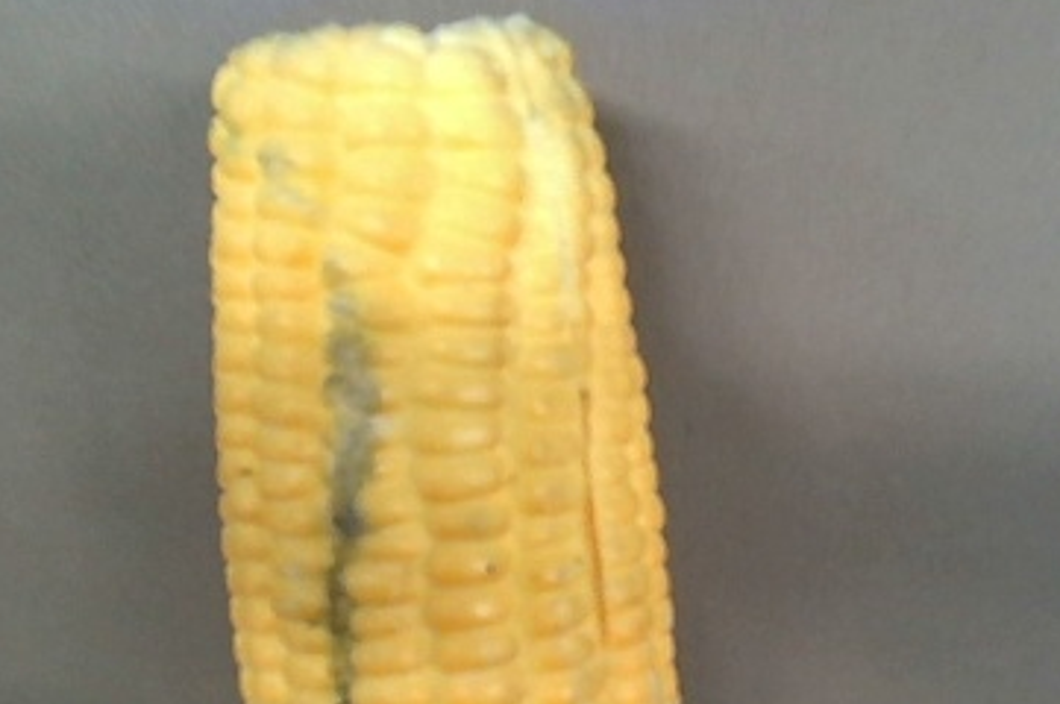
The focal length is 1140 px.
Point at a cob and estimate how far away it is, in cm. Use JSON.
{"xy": [436, 447], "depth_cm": 11.1}
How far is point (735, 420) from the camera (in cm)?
15.2
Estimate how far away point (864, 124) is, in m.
0.142
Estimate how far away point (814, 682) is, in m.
0.162
